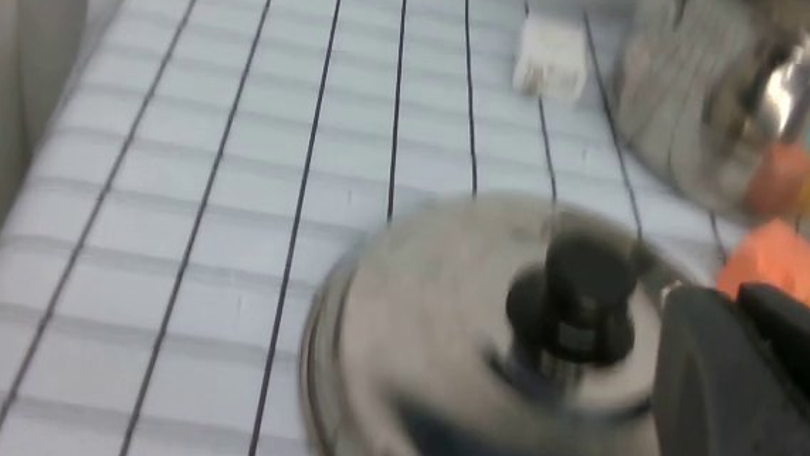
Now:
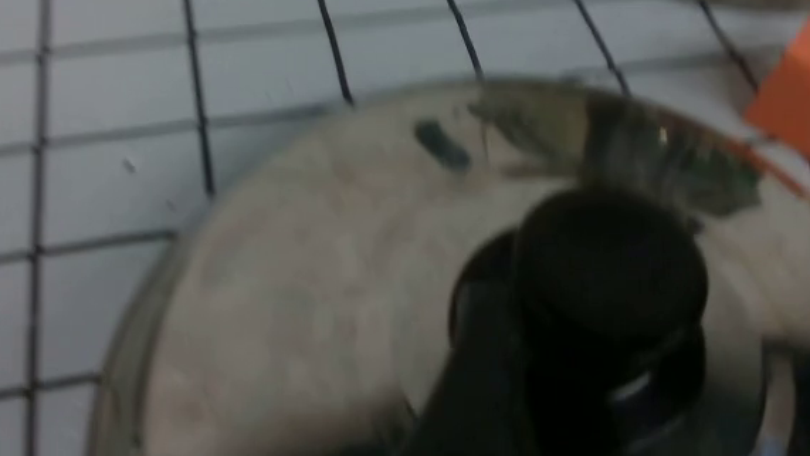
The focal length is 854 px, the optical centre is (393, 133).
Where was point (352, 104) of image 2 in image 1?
[476, 202]
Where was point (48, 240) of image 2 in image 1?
[299, 216]
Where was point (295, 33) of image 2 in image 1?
[453, 156]
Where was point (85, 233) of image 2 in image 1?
[318, 219]
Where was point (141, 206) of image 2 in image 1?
[349, 215]
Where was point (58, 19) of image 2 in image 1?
[321, 110]
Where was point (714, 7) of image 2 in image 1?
[718, 217]
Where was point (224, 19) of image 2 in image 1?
[413, 136]
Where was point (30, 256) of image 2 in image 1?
[288, 220]
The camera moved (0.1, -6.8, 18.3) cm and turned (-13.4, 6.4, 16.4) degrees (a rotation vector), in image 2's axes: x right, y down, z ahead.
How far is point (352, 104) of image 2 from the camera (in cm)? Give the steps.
Same point in image 1: (476, 202)
Lens distortion: small
With the camera's turn undone = (476, 202) rotated by (13.4, -6.4, -16.4) degrees = (369, -9)
Parallax in y = -9 - 104 = -113 px
Pixels from centre = -9 - 133 = -142 px
Depth = (focal length * move down - pixels from centre * move ahead) / parallax = (854 * (-6.8) - (-142) * 18.3) / (-113) = (-5807.2 - (-2598.6)) / (-113) = -3208.6 / (-113) = 28.4 cm
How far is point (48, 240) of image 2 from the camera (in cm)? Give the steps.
Same point in image 1: (299, 216)
Lens distortion: small
With the camera's turn undone = (299, 216) rotated by (13.4, -6.4, -16.4) degrees = (201, 55)
Parallax in y = 55 - 240 = -185 px
Pixels from centre = 55 - 133 = -78 px
Depth = (focal length * move down - pixels from centre * move ahead) / parallax = (854 * (-6.8) - (-78) * 18.3) / (-185) = (-5807.2 - (-1427.4)) / (-185) = -4379.8 / (-185) = 23.7 cm
